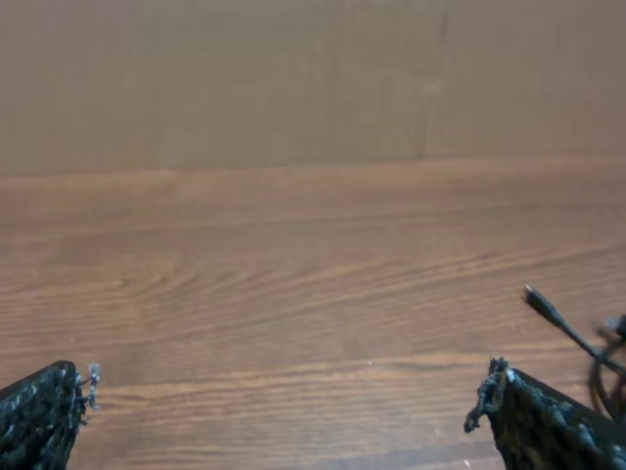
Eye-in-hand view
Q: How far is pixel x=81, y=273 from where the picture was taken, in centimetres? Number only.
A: 38.8
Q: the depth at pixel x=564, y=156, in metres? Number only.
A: 0.702
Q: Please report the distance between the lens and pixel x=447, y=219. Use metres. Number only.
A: 0.504
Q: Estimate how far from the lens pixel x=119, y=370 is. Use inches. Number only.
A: 11.6
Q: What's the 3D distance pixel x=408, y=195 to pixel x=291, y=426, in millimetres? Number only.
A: 361
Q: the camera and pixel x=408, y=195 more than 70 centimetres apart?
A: Nope
